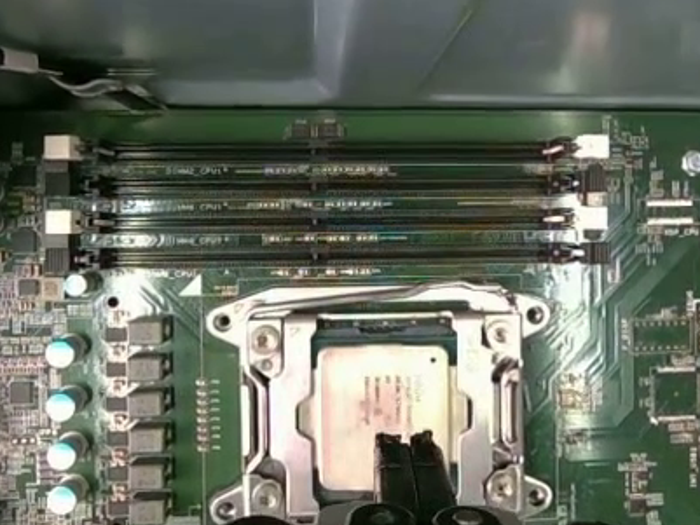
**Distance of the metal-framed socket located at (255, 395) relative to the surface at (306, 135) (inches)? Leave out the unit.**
3.1

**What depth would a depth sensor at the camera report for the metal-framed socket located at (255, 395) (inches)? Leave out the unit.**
8.1

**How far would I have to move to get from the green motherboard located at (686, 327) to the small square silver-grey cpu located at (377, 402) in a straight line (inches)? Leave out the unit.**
4.0

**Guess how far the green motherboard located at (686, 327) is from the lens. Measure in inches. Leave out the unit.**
8.5

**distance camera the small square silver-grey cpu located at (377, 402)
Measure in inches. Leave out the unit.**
8.0

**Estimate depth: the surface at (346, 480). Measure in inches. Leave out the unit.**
8.1

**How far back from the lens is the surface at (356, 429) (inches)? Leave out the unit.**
8.1

